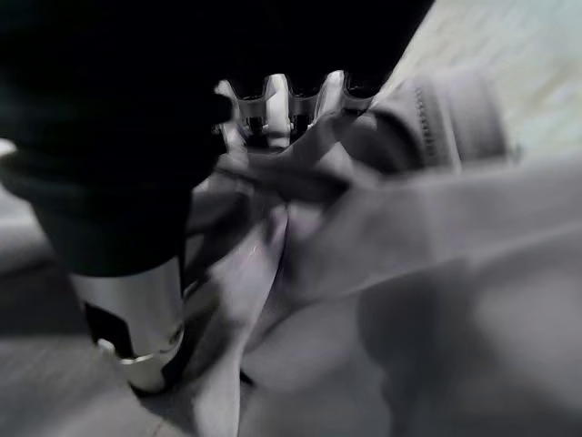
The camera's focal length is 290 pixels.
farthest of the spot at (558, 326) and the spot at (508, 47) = The spot at (508, 47).
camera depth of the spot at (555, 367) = 0.093 metres.
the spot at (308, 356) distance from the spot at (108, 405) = 0.069 metres.
